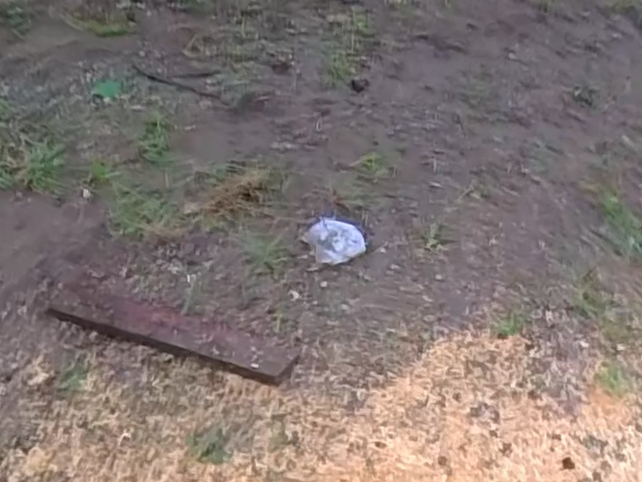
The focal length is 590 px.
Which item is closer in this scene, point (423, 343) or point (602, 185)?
point (423, 343)

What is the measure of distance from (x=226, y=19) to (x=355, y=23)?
49.1cm

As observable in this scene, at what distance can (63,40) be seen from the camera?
1928 millimetres

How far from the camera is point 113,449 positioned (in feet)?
3.797

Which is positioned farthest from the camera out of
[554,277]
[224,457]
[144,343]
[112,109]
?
[112,109]

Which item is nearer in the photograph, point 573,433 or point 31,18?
point 573,433

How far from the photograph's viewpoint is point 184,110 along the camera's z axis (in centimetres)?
175.7

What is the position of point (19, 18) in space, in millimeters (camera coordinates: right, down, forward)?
(-1001, -738, 1997)

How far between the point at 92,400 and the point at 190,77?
1059mm

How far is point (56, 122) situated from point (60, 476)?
0.977 m

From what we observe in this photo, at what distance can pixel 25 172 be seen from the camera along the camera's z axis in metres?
1.553

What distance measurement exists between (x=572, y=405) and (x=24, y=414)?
45.28 inches

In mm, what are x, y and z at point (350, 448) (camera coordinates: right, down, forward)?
(59, 417, 1191)

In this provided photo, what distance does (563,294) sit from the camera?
146.2 centimetres

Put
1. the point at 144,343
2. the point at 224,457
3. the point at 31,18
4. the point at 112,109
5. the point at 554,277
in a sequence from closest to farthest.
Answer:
1. the point at 224,457
2. the point at 144,343
3. the point at 554,277
4. the point at 112,109
5. the point at 31,18

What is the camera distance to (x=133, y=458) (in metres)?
1.148

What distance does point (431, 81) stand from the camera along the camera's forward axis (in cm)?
205.1

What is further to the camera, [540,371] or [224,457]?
[540,371]

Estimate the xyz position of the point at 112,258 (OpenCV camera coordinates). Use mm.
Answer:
(-493, 42, 1414)

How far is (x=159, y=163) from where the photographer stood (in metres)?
1.616

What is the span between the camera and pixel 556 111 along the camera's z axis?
2.086 meters

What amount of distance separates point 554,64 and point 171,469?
2070 millimetres

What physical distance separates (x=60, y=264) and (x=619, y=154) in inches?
69.97
